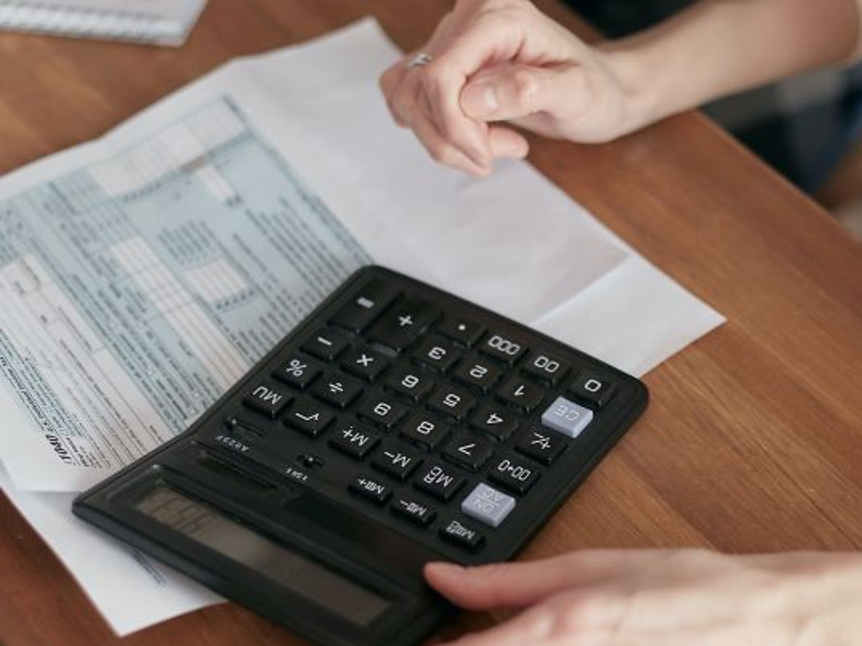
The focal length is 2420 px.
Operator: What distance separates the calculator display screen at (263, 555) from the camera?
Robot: Close to 37.7 inches.
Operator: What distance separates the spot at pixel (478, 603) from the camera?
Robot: Close to 36.9 inches.
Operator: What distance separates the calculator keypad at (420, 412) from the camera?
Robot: Close to 39.5 inches.
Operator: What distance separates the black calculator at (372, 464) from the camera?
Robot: Close to 38.9 inches.
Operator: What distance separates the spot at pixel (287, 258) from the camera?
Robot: Close to 43.7 inches.
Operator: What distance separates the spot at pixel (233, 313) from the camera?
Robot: Close to 42.7 inches.
